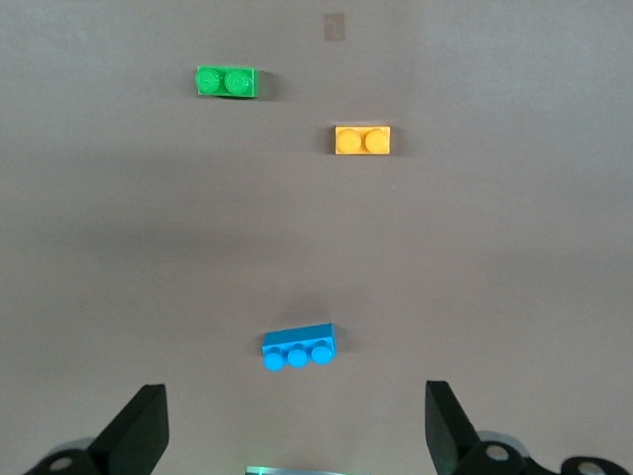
Input: How long is the blue brick at (298, 344) from one end to the other? Roughly is fine.
Output: approx. 0.10 metres
Input: how big is the green two-stud brick at (214, 80) lengthwise
Roughly is fine.
Output: approx. 0.07 metres
Input: Looking at the blue brick at (298, 344), how wide is it? Roughly is fine.
Output: approx. 0.05 metres
Input: The blue brick at (298, 344) and the green two-stud brick at (214, 80): which is further from the camera?
Output: the blue brick
Input: How wide is the green two-stud brick at (214, 80), for grasping purposes? Roughly is fine.
Output: approx. 0.03 metres
